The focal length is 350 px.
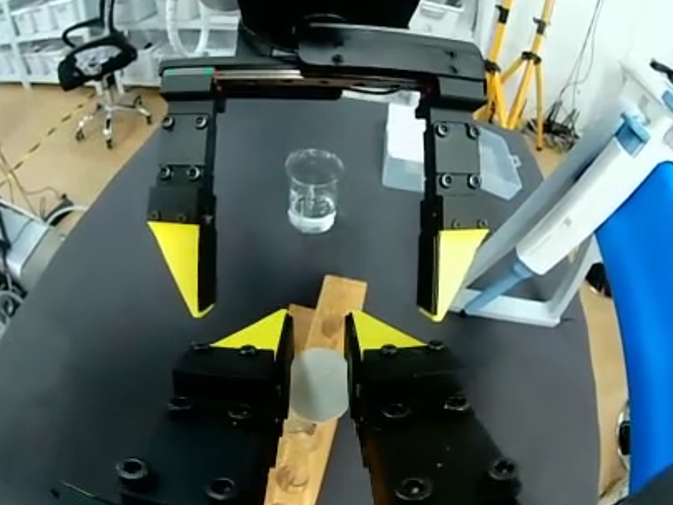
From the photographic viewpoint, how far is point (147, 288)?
0.356 meters

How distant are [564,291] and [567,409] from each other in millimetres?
136

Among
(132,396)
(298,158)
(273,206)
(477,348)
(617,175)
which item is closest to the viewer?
(617,175)

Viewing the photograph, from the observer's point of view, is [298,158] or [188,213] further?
[298,158]

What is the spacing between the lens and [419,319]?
36.8 cm

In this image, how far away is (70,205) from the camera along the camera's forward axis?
133.6cm

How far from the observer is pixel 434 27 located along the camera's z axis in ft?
4.589

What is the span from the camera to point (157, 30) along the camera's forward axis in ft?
5.854

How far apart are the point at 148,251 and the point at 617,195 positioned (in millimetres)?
454

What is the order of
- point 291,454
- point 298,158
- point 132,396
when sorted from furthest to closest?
point 298,158
point 132,396
point 291,454

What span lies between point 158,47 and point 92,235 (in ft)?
6.644

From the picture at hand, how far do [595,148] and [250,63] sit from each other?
8.94 inches

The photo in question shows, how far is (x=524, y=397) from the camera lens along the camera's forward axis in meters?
0.312

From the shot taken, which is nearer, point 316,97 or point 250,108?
point 316,97

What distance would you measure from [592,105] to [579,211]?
2.669m

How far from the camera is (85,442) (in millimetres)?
239

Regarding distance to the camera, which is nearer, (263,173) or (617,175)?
(617,175)

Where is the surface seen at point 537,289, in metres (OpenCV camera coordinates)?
(0.255, 0.058, 0.396)

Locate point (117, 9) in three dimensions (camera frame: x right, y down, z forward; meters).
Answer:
(-1.339, -1.400, 1.420)

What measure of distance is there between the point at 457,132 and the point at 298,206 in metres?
0.284

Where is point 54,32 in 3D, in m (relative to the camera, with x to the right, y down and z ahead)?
(-2.141, -1.522, 1.582)

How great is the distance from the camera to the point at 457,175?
12.8cm

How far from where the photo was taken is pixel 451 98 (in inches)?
4.73
